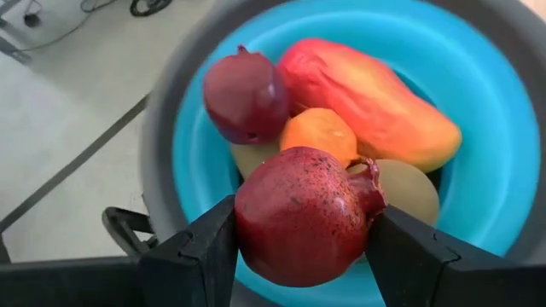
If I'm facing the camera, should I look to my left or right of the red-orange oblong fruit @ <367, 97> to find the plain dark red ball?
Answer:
Right.
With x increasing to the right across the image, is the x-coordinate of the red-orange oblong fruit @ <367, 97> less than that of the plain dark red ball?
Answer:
No.
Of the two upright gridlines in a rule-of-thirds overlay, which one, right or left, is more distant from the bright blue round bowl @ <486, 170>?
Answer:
Left.
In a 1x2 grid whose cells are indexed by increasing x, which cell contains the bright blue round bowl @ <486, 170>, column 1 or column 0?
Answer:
Column 1.
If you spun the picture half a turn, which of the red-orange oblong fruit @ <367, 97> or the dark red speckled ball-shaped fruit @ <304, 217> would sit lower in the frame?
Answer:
The red-orange oblong fruit.
